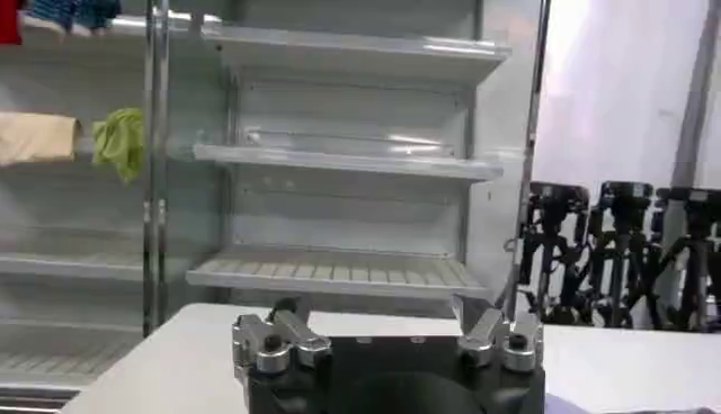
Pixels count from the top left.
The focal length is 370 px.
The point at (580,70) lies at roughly 5.3 feet from the camera.
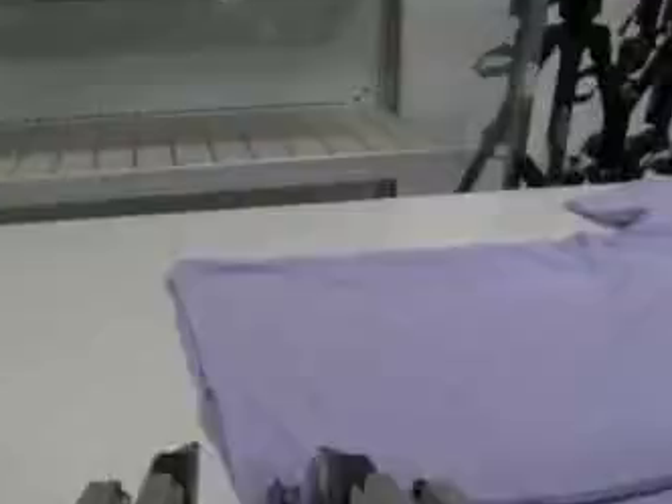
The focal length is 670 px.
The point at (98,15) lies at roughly 3.8 feet from the camera.
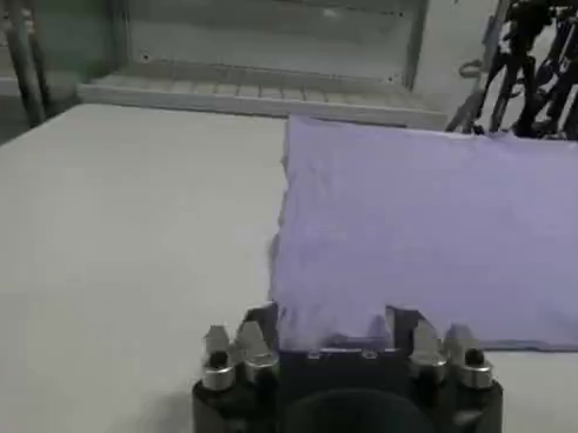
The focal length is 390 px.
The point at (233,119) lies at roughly 1.9 feet from the camera.
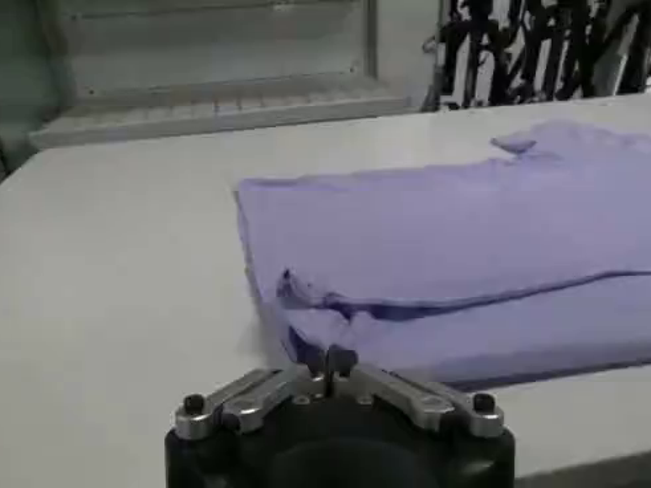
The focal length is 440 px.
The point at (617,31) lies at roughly 4.6 feet from the camera.
